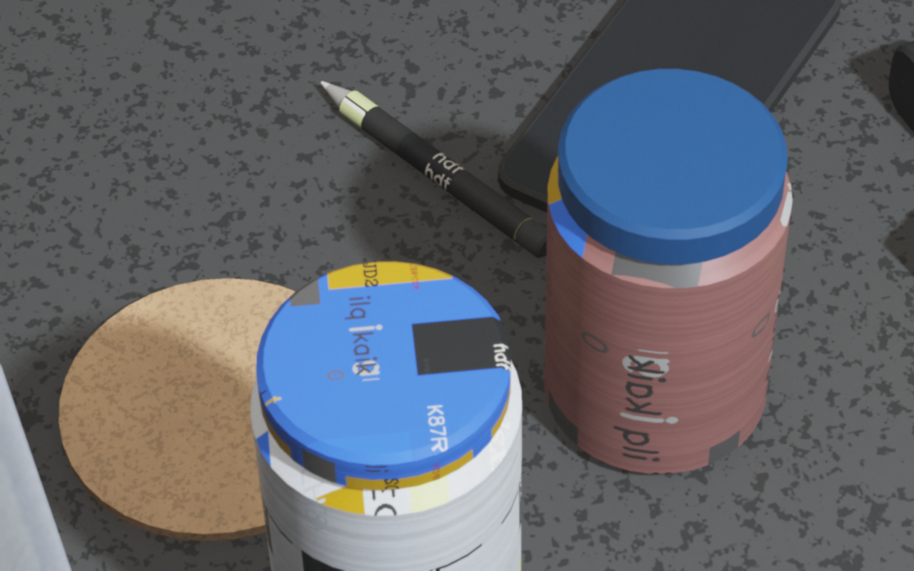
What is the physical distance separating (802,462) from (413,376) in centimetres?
20.5

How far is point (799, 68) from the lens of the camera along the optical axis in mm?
898

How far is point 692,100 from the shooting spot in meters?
0.735

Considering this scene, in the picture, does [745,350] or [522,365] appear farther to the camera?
[522,365]

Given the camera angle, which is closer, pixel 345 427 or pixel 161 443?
pixel 345 427

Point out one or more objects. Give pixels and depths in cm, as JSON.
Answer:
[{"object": "jar", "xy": [664, 269], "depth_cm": 71.7}]

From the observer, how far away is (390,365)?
0.637 meters

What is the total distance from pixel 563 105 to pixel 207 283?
14.0 cm

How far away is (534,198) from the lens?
860 millimetres

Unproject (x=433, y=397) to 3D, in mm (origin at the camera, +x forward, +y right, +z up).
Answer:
(631, -6, -28)

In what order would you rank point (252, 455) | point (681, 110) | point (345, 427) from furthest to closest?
point (252, 455)
point (681, 110)
point (345, 427)

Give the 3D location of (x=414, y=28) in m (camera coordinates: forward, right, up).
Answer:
(0.920, -0.015, 0.093)

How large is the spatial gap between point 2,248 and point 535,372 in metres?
0.186

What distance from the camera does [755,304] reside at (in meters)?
0.739

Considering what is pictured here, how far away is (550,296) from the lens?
76.4cm

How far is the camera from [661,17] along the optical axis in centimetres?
91.0

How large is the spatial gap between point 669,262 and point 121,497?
0.635 ft

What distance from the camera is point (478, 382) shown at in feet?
2.078
